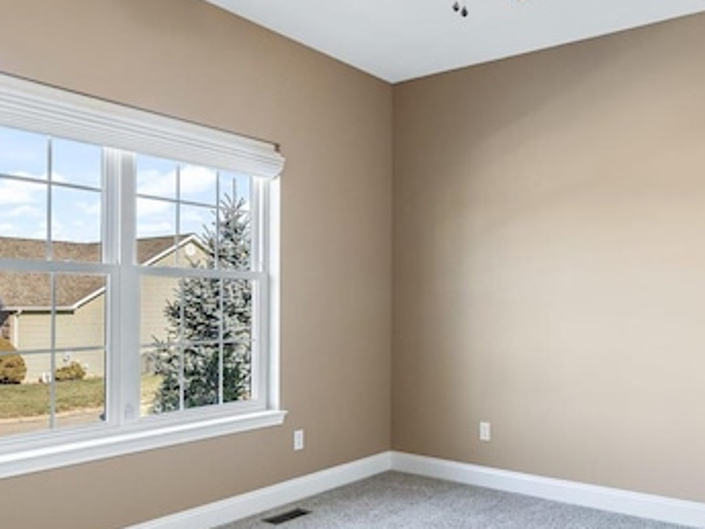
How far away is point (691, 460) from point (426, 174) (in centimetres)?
248

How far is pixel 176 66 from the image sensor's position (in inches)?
142

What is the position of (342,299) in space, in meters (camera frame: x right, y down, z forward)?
(-0.06, 0.23, 4.54)

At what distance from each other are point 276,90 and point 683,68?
229cm

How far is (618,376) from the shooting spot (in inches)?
152

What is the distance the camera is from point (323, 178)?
14.5 ft

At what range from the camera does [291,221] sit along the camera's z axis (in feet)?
13.8

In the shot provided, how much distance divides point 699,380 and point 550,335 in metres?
0.90

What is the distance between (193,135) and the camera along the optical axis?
364 cm

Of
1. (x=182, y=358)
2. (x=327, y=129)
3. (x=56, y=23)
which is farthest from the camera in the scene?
(x=327, y=129)

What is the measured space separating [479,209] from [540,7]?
133 cm

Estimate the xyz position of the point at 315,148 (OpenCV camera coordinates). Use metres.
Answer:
(-0.22, -0.72, 4.38)

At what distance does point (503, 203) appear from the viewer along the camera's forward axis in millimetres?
4400

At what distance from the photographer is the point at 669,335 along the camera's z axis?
12.1 ft

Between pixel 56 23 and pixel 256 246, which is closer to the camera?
pixel 56 23

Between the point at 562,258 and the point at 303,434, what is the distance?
192cm

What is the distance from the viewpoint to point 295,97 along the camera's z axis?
425 centimetres

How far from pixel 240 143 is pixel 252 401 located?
4.83 ft

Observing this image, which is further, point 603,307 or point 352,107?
point 352,107

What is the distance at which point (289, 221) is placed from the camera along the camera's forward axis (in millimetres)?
4183

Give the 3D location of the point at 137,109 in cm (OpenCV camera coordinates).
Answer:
(-102, -74, 342)

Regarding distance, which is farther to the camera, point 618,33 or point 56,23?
point 618,33

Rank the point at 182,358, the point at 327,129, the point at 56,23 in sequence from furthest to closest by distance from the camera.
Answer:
1. the point at 327,129
2. the point at 182,358
3. the point at 56,23
